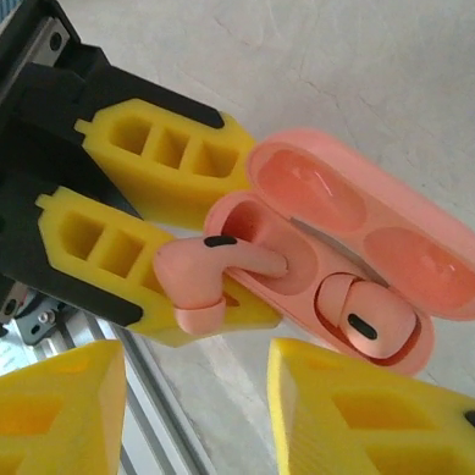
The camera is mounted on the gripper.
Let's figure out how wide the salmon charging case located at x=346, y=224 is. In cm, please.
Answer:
Roughly 5.3 cm
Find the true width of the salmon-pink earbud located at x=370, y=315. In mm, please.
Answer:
Roughly 14 mm
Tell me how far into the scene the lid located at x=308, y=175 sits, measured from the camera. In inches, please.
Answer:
Roughly 4.3 in
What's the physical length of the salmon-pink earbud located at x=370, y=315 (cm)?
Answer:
Roughly 2.1 cm
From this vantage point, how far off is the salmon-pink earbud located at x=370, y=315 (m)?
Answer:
Roughly 0.103 m
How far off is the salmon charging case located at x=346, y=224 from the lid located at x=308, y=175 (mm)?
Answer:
Roughly 14 mm
